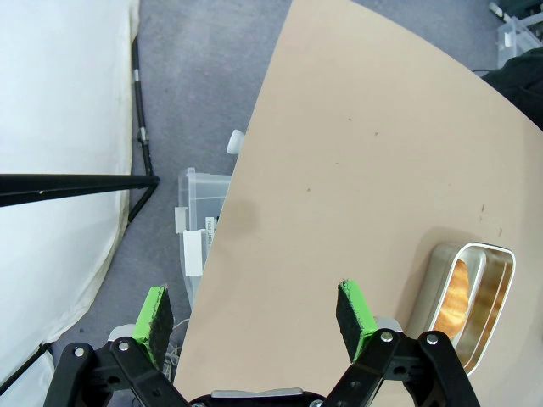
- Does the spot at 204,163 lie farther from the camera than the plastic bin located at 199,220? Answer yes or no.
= Yes.
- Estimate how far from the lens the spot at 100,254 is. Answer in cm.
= 107.4
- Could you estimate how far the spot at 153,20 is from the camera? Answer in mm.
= 1031
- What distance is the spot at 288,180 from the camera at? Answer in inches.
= 11.8
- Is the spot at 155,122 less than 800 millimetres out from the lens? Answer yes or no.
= No.
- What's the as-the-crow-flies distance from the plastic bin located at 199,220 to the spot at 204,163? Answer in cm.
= 45.4
